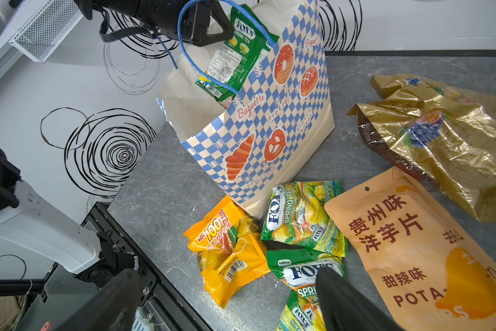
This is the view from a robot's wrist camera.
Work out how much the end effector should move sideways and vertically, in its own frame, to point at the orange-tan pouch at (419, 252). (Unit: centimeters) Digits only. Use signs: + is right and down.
(28.4, 14.0)
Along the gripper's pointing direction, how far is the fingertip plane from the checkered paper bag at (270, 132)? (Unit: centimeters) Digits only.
22.0
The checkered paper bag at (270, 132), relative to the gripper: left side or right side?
right
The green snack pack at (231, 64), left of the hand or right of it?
right
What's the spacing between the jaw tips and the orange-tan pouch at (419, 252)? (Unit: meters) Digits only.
0.343
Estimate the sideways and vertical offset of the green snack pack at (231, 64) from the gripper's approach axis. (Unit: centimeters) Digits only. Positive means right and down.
(1.3, -9.0)
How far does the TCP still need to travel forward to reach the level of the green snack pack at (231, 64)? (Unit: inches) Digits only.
12.3
